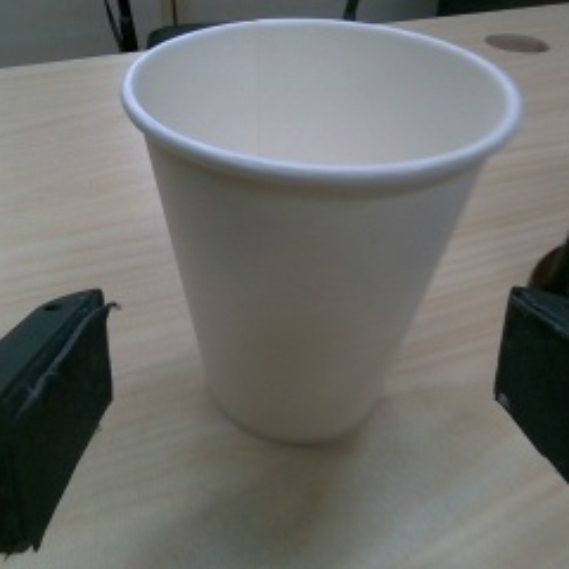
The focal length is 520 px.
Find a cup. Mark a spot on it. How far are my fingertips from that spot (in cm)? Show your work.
Where the fingertips would meet: pixel (298, 319), depth ≈ 11.4 cm
Cup: pixel (321, 238), depth ≈ 8.6 cm
Forward = object depth − fingertip depth = 8.6 − 11.4 = -2.8 cm
Right of the fingertips ≈ 0.2 cm
Down from the fingertips ≈ -1.5 cm
Straight-line distance = √(forward² + right² + down²) = √((-2.8)² + 0.2² + (-1.5)²) = 3.2 cm
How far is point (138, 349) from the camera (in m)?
0.167
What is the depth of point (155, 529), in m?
0.124
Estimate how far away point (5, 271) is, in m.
0.195
